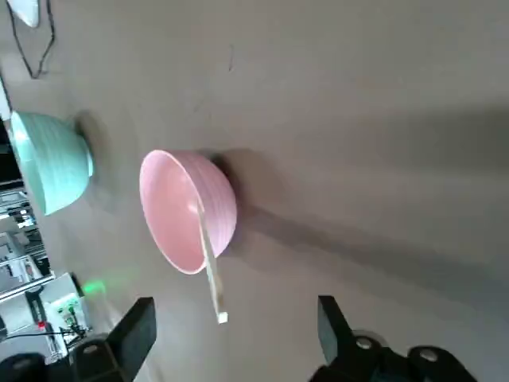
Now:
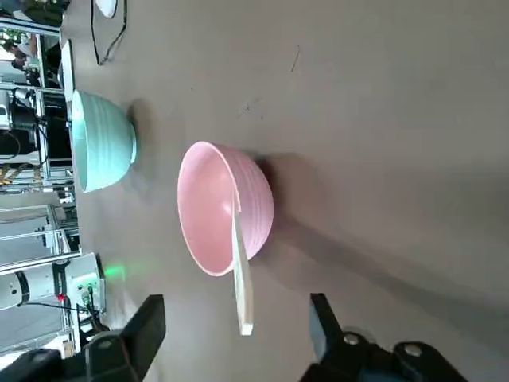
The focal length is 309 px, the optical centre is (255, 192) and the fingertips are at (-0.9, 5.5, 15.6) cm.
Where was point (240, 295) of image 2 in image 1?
[212, 287]
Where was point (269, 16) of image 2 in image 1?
[199, 18]
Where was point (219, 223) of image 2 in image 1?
[187, 223]
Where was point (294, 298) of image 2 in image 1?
[269, 282]
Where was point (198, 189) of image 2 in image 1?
[161, 194]
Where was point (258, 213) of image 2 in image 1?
[221, 209]
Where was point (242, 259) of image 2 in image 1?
[209, 254]
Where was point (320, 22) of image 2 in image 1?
[247, 21]
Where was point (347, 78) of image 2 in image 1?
[281, 72]
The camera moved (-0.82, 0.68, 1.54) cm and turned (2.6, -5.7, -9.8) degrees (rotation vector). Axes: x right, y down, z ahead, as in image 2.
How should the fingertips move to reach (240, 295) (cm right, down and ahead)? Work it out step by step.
Match in image 1: (212, 287)
Lens distortion: small
With the camera's turn undone = (212, 287) rotated by (-2.6, 5.7, 9.8) degrees = (226, 295)
Parallax in x = 226 - 240 = -14 px
Pixels from centre = 226 - 255 = -29 px
Depth = (focal length * move right - pixels from centre * move ahead) / parallax = (309 * (-0.82) - (-29) * 1.54) / (-14) = (-253.38 - (-44.66)) / (-14) = -208.72 / (-14) = 14.9 cm
Right of the camera = (x - centre x) * depth / focal length = (240 - 255) * 14.9 / 309 = -0.7 cm
Down from the camera = (y - centre y) * depth / focal length = (295 - 192) * 14.9 / 309 = 5.0 cm
Offset = (right, down, depth) - fingertips = (-0.7, 5.0, 14.9) - (-0.9, 5.5, 15.6) = (0.2, -0.5, -0.7) cm
Between the fingers? yes
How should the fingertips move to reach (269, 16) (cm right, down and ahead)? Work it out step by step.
Match in image 1: (199, 18)
Lens distortion: small
With the camera's turn undone = (199, 18) rotated by (-2.6, 5.7, 9.8) degrees = (259, 33)
Parallax in y = 33 - 16 = 17 px
Pixels from centre = 33 - 192 = -159 px
Depth = (focal length * move down - pixels from centre * move ahead) / parallax = (309 * 0.68 - (-159) * 1.54) / 17 = (210.12 - (-244.86)) / 17 = 454.98 / 17 = 26.8 cm
Right of the camera = (x - centre x) * depth / focal length = (269 - 255) * 26.8 / 309 = 1.2 cm
Down from the camera = (y - centre y) * depth / focal length = (16 - 192) * 26.8 / 309 = -15.3 cm
Offset = (right, down, depth) - fingertips = (1.2, -15.3, 26.8) - (-0.9, 5.5, 15.6) = (2.1, -20.8, 11.2) cm
Between the fingers? no
